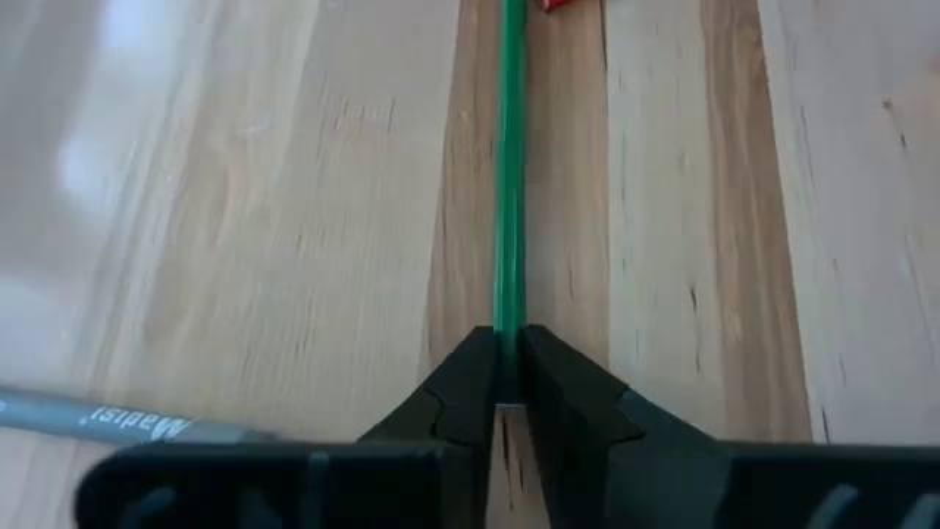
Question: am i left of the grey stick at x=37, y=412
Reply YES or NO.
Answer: NO

